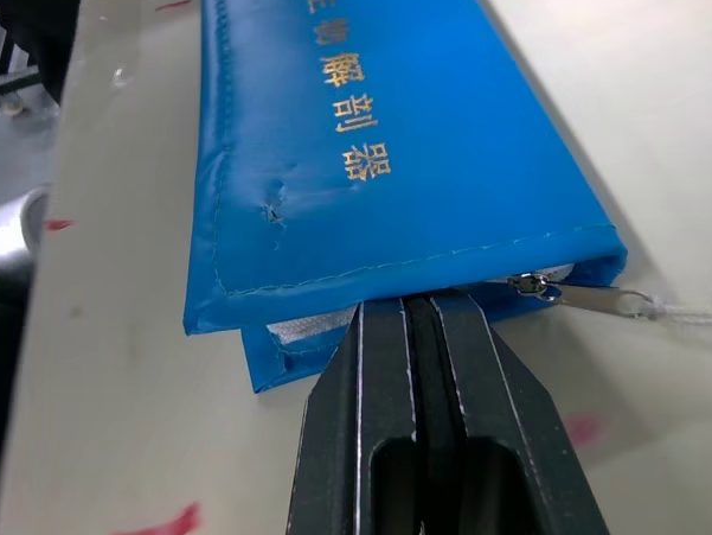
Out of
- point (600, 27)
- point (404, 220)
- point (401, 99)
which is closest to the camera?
point (404, 220)

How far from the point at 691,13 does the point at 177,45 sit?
0.17m

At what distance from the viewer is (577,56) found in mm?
134

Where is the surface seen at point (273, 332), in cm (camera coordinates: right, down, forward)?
(-1.8, 1.4, 10.3)

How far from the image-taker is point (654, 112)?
0.12 metres

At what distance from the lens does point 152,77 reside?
17.2 centimetres

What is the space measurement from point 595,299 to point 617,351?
0.01 meters

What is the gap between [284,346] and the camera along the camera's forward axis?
4.14 inches

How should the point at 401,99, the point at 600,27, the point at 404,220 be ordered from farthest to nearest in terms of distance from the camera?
the point at 600,27, the point at 401,99, the point at 404,220

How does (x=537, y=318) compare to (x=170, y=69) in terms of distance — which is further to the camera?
(x=170, y=69)

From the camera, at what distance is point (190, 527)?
96 mm

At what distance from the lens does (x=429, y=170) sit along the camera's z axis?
0.10 metres

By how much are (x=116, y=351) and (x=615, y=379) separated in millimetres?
117

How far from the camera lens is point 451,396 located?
0.06 meters

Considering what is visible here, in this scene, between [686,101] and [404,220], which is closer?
[404,220]

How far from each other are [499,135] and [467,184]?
0.055 ft

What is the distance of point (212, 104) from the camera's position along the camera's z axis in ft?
0.41

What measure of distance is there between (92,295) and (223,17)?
9.4 centimetres

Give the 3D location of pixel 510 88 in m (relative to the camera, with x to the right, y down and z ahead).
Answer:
(0.038, -0.044, 0.112)

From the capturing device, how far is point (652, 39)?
0.429ft

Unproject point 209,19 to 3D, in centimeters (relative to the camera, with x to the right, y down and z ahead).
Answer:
(-4.7, -7.9, 14.7)

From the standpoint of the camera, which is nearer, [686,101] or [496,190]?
[496,190]

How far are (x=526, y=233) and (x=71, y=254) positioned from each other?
0.13m
